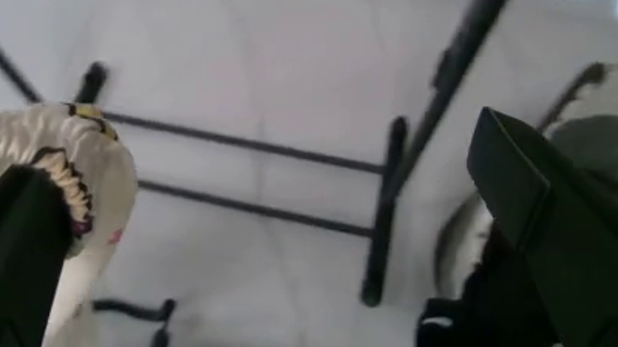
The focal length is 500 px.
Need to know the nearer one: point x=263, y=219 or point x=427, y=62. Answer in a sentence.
Of point x=263, y=219 and point x=427, y=62, the shallower in depth is point x=263, y=219.
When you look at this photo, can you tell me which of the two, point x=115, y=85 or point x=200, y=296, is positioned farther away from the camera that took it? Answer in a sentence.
Comparing point x=200, y=296 and point x=115, y=85, the more distant object is point x=115, y=85.
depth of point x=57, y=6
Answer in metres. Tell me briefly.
The camera sees point x=57, y=6 at a depth of 1.228m.
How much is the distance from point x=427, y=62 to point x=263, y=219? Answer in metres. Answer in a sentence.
In the real scene, point x=427, y=62 and point x=263, y=219 are separated by 0.547m, point to point.
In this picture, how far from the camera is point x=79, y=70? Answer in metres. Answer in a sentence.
The distance between the camera and point x=79, y=70 comes out to 1.160m.
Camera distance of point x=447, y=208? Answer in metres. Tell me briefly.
The depth of point x=447, y=208 is 1.077m.
